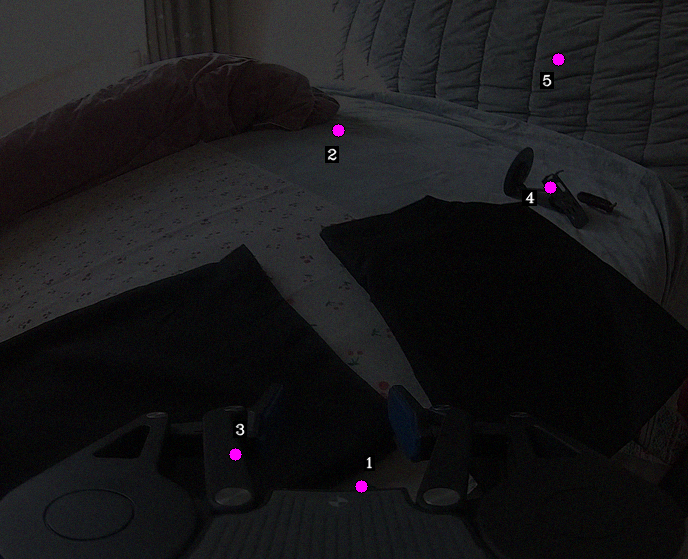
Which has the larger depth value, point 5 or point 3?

point 5

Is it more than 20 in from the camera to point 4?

Nope

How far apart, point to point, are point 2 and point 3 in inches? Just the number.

29.3

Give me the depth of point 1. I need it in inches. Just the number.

6.1

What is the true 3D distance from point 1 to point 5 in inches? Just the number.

31.9

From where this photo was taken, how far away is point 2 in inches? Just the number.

28.4

